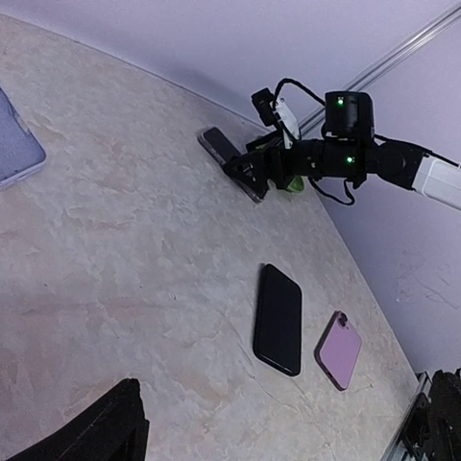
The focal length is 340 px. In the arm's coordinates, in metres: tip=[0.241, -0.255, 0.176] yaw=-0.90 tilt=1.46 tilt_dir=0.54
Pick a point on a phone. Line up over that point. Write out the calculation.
Phone: at (278, 324)
Going straight down, the gripper lands at: (91, 455)
Gap right in the picture: about 0.164 m
Gap up in the picture: about 0.210 m
Picture right, in the arm's axes = (cos(yaw), sin(yaw)) = (cos(-0.90), sin(-0.90)) = (0.622, -0.783)
Picture up, in the arm's axes = (-sin(yaw), cos(yaw)) = (0.783, 0.622)
Move = gap right * picture right + gap up * picture up = 0.164 * (0.622, -0.783) + 0.210 * (0.783, 0.622) = (0.266, 0.002) m
New position = tip + move = (0.241, -0.255) + (0.266, 0.002) = (0.507, -0.253) m
Distance to move = sqrt(0.266^2 + 0.002^2) = 0.266 m
Lined up to begin with (within 0.02 m)? 0.266 >= 0.02, so no
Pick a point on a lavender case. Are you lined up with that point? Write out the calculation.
Lavender case: at (9, 154)
Going straight down, the gripper lands at: (91, 455)
Gap right in the picture: about -0.175 m
Gap up in the picture: about 0.176 m
Picture right, in the arm's axes = (cos(yaw), sin(yaw)) = (cos(-0.90), sin(-0.90)) = (0.622, -0.783)
Picture up, in the arm's axes = (-sin(yaw), cos(yaw)) = (0.783, 0.622)
Move = gap right * picture right + gap up * picture up = -0.175 * (0.622, -0.783) + 0.176 * (0.783, 0.622) = (0.029, 0.246) m
New position = tip + move = (0.241, -0.255) + (0.029, 0.246) = (0.270, -0.009) m
Distance to move = sqrt(0.029^2 + 0.246^2) = 0.248 m
Lined up (within 0.02 m)? 0.248 >= 0.02, so no
